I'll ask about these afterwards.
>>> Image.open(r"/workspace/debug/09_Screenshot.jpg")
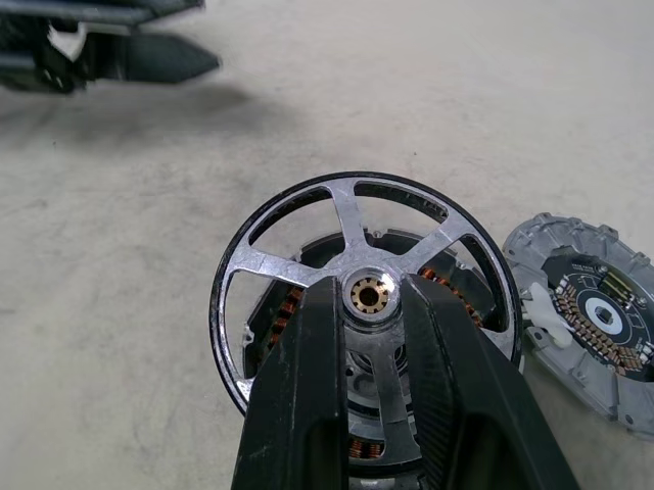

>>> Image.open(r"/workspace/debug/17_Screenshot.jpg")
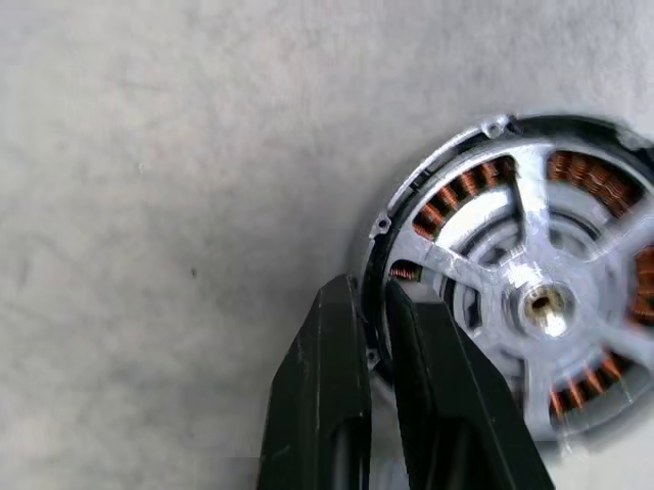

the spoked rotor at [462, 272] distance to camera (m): 0.100
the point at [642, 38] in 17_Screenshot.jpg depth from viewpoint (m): 0.134
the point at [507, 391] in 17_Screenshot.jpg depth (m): 0.065
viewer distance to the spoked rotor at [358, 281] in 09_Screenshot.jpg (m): 0.100
